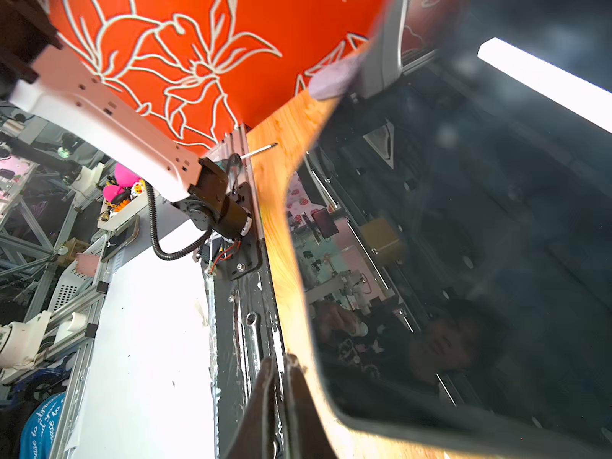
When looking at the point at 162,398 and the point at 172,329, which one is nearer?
the point at 162,398

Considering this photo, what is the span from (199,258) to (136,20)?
456 millimetres

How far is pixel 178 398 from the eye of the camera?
15.57 inches

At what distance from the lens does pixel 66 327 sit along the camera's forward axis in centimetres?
64.3

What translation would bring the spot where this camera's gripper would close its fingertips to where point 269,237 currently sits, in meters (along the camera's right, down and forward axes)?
(-0.055, -0.036, 0.354)

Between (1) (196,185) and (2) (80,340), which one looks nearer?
(1) (196,185)

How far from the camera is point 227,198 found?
43.4 centimetres

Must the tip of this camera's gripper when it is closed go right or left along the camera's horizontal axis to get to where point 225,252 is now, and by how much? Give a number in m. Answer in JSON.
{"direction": "left", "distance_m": 0.140}

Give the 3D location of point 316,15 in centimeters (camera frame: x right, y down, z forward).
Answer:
(1.9, -42.9, 54.4)

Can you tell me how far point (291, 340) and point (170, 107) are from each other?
0.576m

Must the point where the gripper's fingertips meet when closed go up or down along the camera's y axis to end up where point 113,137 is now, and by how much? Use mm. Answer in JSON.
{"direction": "up", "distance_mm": 144}

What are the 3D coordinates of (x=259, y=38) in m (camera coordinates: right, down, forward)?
(-0.102, -0.390, 0.542)

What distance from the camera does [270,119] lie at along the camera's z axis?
60.9 cm

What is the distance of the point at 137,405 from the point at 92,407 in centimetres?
14.4

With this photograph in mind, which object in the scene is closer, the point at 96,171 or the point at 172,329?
the point at 172,329

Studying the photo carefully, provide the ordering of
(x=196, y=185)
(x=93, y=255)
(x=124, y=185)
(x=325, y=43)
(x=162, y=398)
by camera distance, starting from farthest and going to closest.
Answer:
(x=93, y=255) > (x=124, y=185) > (x=325, y=43) > (x=162, y=398) > (x=196, y=185)

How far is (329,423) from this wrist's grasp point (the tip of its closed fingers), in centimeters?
25.0

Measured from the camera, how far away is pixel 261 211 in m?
0.487

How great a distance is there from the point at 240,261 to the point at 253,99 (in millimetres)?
408

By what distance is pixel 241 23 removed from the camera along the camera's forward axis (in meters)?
0.513

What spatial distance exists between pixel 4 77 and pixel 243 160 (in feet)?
1.344

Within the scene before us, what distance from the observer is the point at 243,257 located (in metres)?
0.449

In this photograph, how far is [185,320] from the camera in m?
0.460

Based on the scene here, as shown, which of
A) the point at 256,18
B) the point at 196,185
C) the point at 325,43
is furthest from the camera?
the point at 325,43

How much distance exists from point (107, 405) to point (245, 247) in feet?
1.288

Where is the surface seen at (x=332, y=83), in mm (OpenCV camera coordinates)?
(49, -263, 497)

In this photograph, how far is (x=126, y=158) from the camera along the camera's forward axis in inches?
11.21
